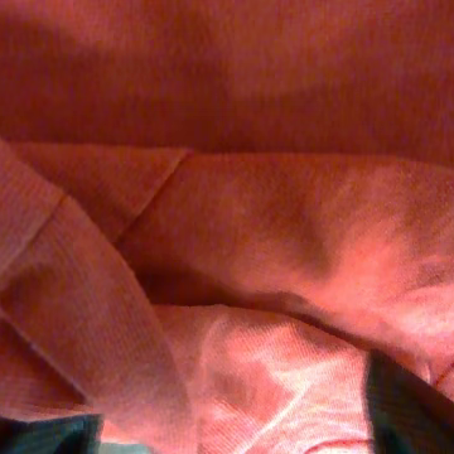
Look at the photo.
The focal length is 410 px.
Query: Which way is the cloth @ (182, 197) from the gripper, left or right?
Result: left
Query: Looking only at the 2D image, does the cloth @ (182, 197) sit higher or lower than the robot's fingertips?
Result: higher
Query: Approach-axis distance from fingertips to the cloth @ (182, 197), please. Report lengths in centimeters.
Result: 0.9
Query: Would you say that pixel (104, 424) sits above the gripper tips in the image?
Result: no
